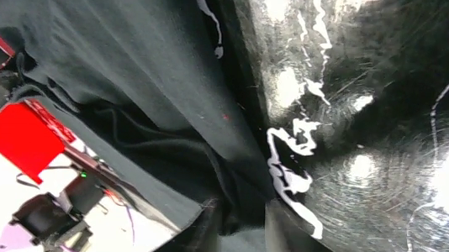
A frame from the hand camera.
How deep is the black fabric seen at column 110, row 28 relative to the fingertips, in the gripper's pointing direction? 4.4 cm
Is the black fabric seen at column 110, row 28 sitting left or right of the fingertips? left
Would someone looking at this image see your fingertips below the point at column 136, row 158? yes
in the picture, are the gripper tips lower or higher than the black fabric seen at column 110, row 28 lower
